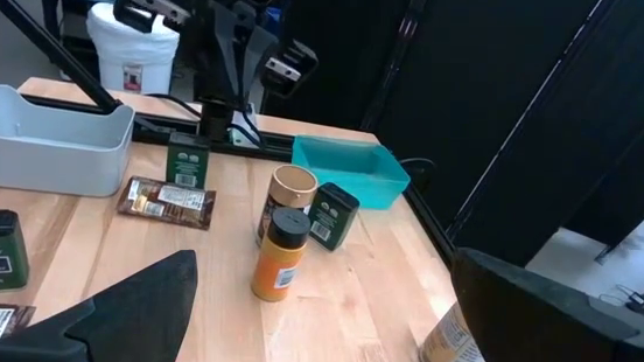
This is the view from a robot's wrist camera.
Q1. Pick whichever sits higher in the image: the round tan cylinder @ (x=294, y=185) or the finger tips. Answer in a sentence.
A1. In the image, the round tan cylinder @ (x=294, y=185) appears higher than the finger tips.

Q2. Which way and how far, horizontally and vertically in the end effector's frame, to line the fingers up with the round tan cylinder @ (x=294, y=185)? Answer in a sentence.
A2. Move 0.1 centimetres to the right and 9.4 centimetres down.

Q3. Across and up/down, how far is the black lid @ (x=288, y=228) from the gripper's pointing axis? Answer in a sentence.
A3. The in-plane displacement from the gripper axis to the black lid @ (x=288, y=228) amounts to 0.7 centimetres to the left and 10.8 centimetres down.

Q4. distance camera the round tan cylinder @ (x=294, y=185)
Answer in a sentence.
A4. Its depth is about 47.5 centimetres.

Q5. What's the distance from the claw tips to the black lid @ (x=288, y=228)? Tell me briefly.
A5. Estimated at 28.0 centimetres.

